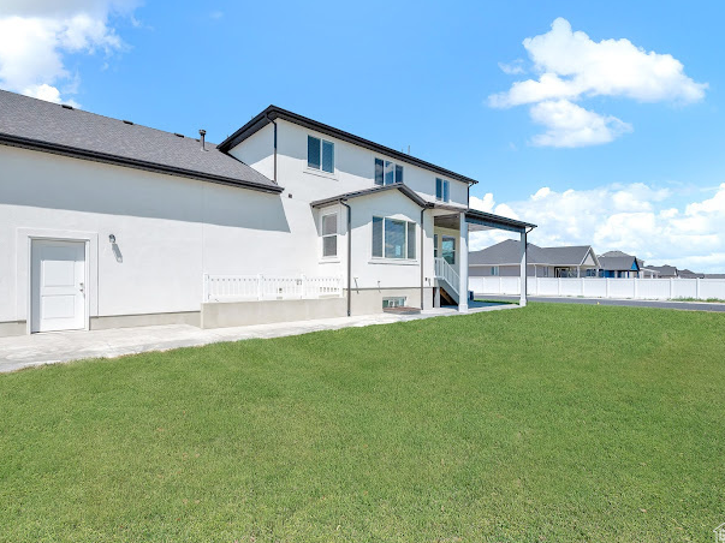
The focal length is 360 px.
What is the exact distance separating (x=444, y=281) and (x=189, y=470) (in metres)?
14.5

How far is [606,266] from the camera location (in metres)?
49.8

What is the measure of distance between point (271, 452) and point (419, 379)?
3.04 metres

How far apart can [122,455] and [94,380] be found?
256 cm

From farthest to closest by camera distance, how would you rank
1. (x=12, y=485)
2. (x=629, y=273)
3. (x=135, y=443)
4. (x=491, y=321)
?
(x=629, y=273) > (x=491, y=321) > (x=135, y=443) > (x=12, y=485)

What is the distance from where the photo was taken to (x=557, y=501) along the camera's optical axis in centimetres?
284

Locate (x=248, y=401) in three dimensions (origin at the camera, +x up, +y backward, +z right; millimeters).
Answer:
(-1743, -4864, -1528)

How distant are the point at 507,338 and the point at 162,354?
307 inches

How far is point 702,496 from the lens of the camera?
2949mm

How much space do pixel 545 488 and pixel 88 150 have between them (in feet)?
38.0

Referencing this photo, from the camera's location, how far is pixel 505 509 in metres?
2.73

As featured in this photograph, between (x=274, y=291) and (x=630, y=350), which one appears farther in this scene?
(x=274, y=291)

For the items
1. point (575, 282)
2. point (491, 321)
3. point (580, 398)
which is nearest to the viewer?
point (580, 398)

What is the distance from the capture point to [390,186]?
1366 centimetres

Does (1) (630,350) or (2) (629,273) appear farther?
(2) (629,273)

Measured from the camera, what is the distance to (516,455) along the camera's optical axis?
140 inches

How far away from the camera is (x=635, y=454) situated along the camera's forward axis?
11.9 ft

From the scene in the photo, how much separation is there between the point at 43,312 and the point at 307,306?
672 centimetres

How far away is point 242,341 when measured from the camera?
26.1ft

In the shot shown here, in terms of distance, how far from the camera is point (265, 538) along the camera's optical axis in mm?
2430

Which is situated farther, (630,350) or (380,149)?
(380,149)

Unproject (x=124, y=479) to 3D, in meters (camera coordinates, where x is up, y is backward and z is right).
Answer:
(-1.76, -3.09, -2.01)

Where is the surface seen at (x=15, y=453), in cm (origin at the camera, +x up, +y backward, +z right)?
(-172, -345, -328)
